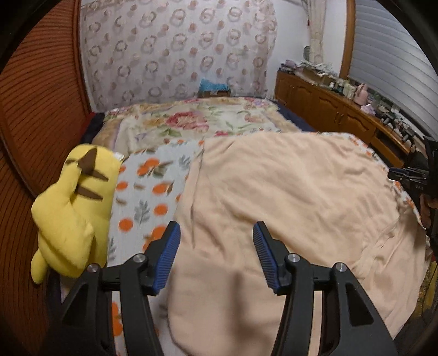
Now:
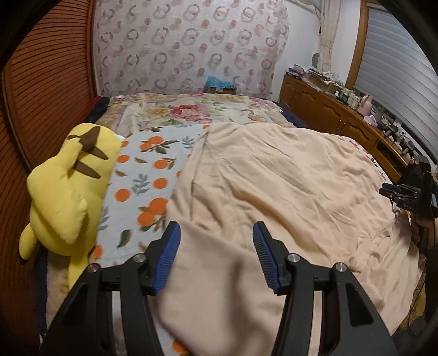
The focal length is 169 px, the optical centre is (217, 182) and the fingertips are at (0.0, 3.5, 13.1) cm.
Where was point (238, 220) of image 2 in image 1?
[239, 243]
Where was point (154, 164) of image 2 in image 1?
[153, 189]
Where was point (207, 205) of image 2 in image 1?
[207, 231]
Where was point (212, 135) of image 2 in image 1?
[207, 154]
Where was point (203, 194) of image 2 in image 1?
[202, 220]
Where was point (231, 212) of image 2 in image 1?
[231, 236]
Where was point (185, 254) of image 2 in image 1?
[190, 280]
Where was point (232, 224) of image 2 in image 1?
[233, 249]
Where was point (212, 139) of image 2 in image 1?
[207, 158]
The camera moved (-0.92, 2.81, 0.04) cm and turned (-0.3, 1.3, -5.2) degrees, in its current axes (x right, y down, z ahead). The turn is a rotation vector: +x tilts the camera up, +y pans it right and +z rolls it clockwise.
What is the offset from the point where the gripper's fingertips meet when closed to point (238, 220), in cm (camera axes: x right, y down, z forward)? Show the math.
Same point in image 1: (239, 243)
Lens distortion: too large to triangulate
Depth by eye ≈ 18.8 cm
Right of the camera = (x - centre x) × depth / focal length = (238 - 217) × 18.8 / 169 = 2.3 cm
Down from the camera = (y - centre y) × depth / focal length = (220 - 182) × 18.8 / 169 = 4.2 cm
From the fingertips = (right, down, depth) - fingertips = (2.3, 4.2, 18.8) - (0.0, 3.5, 13.1) = (2.3, 0.7, 5.7) cm
Between the fingers? no
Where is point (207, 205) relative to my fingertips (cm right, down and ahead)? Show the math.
Same point in image 1: (207, 231)
Lens distortion: small
Without the rotation = (207, 231) rotated by (0.3, -1.3, 5.2) degrees = (199, 229)
Disparity in y = 229 - 205 = 24 px
Pixels from centre = 229 - 182 = 47 px
Depth = (focal length × move down - pixels from centre × move ahead) / disparity = (169 × 2.81 - 47 × 0.04) / 24 = (474.89 - 1.88) / 24 = 473.01 / 24 = 19.7 cm
Right of the camera = (x - centre x) × depth / focal length = (207 - 217) × 19.7 / 169 = -1.2 cm
Down from the camera = (y - centre y) × depth / focal length = (205 - 182) × 19.7 / 169 = 2.7 cm
From the fingertips = (right, down, depth) - fingertips = (-1.2, 2.7, 19.7) - (0.0, 3.5, 13.1) = (-1.2, -0.8, 6.6) cm
Between the fingers? no
